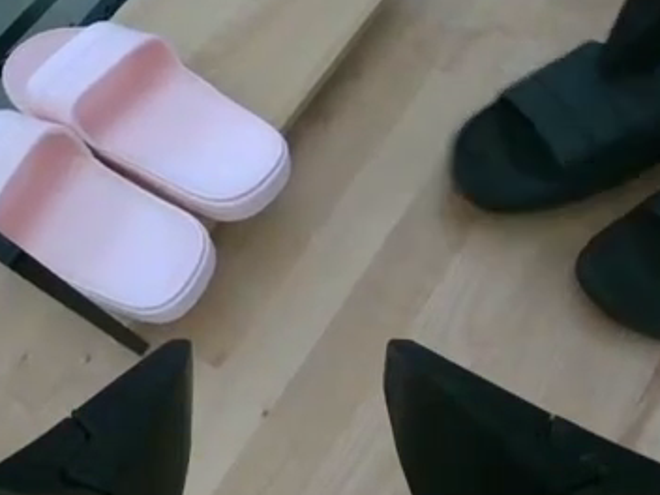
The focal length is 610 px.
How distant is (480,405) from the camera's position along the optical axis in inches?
3.17

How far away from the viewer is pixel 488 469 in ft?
0.24

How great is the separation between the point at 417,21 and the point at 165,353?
0.51 metres

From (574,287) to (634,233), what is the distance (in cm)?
5.0

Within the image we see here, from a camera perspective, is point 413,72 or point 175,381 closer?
point 175,381

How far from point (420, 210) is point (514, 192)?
0.215ft

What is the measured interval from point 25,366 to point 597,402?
39.6 centimetres

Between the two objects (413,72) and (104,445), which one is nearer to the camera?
(104,445)

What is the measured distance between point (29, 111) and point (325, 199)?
230 mm

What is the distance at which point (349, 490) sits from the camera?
0.39 metres

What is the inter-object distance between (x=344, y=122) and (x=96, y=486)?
46.9 centimetres

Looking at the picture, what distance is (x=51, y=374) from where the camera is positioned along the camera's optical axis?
1.390 ft

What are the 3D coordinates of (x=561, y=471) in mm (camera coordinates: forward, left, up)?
(64, -23, -23)

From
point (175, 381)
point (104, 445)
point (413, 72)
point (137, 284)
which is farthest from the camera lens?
point (413, 72)

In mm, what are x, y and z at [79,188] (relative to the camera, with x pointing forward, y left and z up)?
(403, 174, 41)

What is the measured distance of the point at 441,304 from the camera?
0.44 m

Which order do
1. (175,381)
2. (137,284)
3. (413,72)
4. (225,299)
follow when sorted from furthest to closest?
(413,72) > (225,299) > (137,284) > (175,381)

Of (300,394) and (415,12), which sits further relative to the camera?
(415,12)

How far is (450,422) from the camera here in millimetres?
83

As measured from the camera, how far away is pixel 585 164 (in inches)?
17.08

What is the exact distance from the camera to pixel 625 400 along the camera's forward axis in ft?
1.34

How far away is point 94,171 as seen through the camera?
40.9cm

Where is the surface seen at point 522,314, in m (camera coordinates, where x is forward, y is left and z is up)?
(0.432, -0.128, -0.045)
